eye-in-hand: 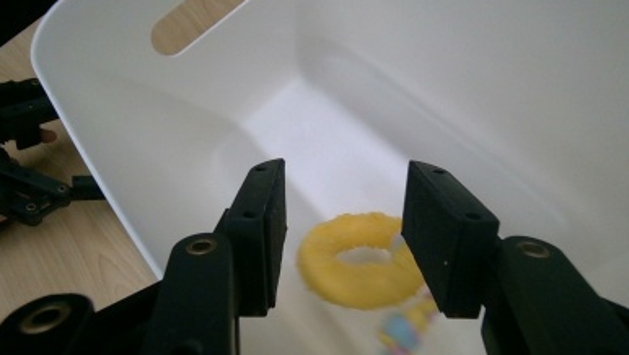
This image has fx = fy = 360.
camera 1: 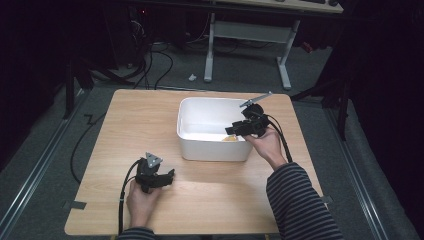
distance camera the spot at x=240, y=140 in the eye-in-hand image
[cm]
28.6 cm
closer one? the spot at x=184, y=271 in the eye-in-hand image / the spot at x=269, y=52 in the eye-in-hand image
The spot at x=184, y=271 in the eye-in-hand image
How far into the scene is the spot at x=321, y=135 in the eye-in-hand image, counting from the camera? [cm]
27.7 cm
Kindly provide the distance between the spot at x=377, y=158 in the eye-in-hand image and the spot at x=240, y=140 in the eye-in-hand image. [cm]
11.0 cm
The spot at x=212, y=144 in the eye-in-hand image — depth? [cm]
27.9 cm
